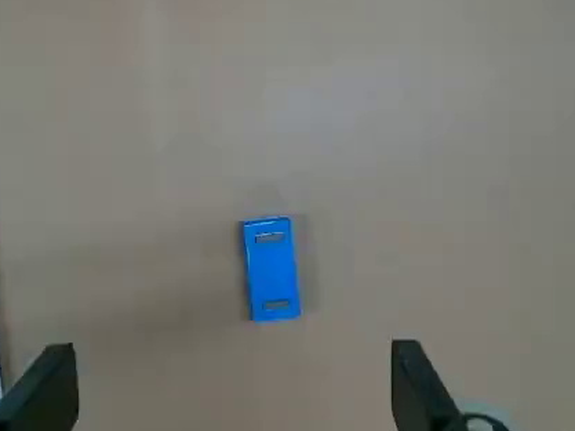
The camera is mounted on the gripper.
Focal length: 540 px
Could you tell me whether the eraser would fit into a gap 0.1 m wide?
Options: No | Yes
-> Yes
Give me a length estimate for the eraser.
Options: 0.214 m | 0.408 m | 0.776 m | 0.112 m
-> 0.112 m
